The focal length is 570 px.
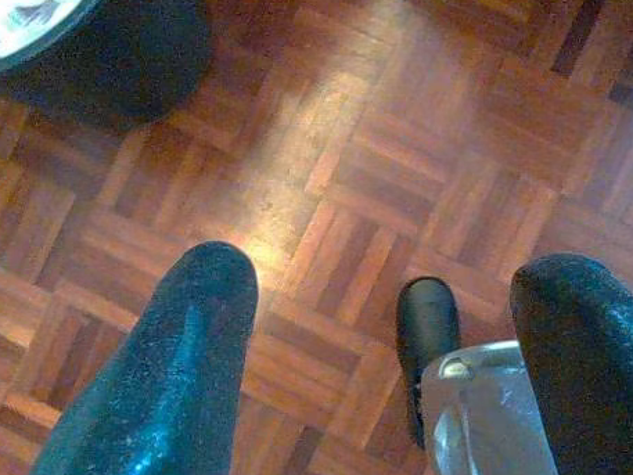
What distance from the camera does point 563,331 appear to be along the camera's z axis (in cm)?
8.3

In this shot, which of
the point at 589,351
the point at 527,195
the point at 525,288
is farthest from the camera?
the point at 527,195

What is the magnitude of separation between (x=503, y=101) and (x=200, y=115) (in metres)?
0.361

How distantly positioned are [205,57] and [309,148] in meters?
0.160

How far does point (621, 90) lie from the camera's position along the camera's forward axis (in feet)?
2.085

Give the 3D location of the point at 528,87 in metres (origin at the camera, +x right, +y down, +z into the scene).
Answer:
(0.248, -0.176, 0.645)

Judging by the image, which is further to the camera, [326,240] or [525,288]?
[326,240]

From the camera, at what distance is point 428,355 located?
57.7 centimetres

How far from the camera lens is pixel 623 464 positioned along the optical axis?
66 millimetres

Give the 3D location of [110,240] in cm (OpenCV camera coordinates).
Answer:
(-24.9, 0.4, 68.3)

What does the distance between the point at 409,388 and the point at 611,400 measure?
0.563m

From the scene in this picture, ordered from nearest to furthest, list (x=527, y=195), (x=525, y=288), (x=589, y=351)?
(x=589, y=351) < (x=525, y=288) < (x=527, y=195)

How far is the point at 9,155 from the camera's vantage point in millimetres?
700

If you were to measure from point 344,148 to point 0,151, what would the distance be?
1.386 ft

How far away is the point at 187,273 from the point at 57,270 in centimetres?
67.0

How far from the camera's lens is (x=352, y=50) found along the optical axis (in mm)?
665

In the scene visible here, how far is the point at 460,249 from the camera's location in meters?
0.644

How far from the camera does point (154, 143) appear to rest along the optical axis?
68.2cm

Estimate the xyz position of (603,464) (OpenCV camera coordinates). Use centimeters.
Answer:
(3.8, 3.0, 7.1)

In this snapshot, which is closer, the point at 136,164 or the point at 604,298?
the point at 604,298

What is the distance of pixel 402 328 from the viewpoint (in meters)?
0.617

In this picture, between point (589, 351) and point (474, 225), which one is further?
point (474, 225)

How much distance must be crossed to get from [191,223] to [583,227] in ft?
1.511
